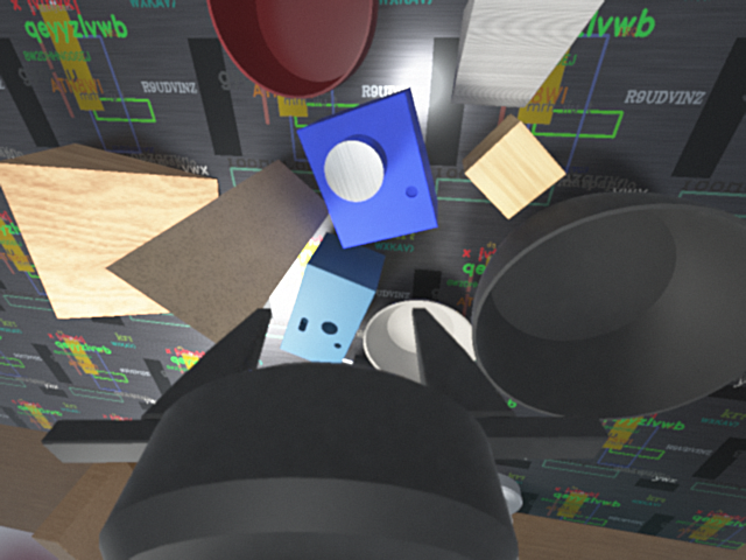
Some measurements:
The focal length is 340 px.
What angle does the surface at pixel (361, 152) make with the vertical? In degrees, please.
~89°
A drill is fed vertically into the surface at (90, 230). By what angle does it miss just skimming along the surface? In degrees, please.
~62°
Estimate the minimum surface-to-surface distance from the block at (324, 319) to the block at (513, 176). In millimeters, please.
~107 millimetres
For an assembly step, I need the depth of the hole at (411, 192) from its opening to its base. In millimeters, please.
~4 millimetres
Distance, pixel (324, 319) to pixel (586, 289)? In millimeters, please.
~236 millimetres
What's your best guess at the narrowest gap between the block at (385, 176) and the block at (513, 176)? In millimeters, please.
~25 millimetres
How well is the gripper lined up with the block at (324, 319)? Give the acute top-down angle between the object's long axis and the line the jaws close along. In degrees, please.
~69°
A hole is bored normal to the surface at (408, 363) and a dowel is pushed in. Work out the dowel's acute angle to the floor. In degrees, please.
~40°
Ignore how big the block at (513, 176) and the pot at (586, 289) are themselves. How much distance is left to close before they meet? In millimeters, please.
~11 millimetres
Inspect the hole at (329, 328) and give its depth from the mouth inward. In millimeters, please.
~16 millimetres
